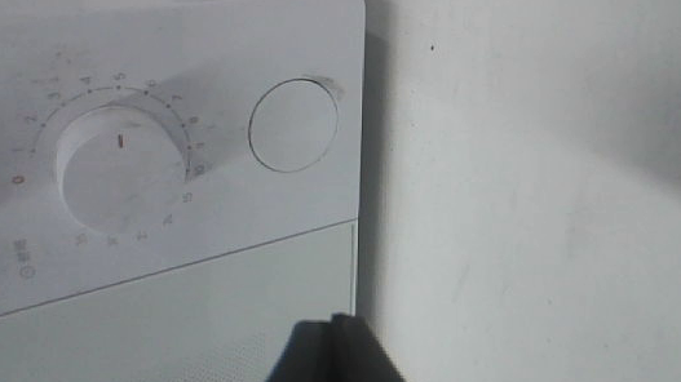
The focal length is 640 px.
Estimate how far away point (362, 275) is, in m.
0.314
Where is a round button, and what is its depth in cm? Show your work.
Location: (293, 125)
Edges: (271, 168), (315, 82)
Apparent span = √((315 − 271)² + (168 − 82)²) = 97 px
Actual span ≈ 3.5 cm
Depth = focal length × actual span ÷ apparent span = 640 × 3.5 ÷ 97 = 23.1 cm
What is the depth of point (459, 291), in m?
0.243
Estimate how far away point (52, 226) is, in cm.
20.8
